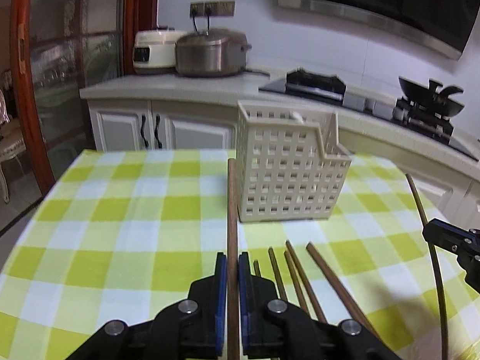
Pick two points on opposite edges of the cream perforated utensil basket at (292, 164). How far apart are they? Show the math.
True size ≈ 16.1 cm
Opposite edges: (293, 106), (293, 219)
Size in the image = 219 − 106 = 113 px
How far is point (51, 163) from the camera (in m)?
0.910
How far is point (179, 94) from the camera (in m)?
0.678
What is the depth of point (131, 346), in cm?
5.8
